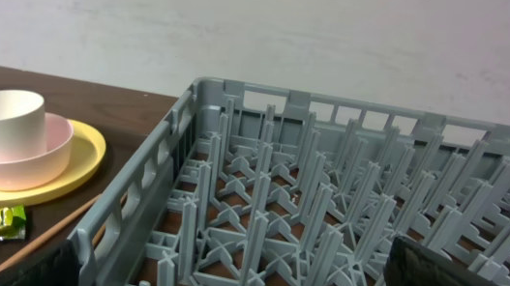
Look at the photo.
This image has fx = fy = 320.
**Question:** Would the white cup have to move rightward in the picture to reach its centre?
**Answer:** Yes.

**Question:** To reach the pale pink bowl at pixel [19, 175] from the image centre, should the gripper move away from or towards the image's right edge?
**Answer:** Away from.

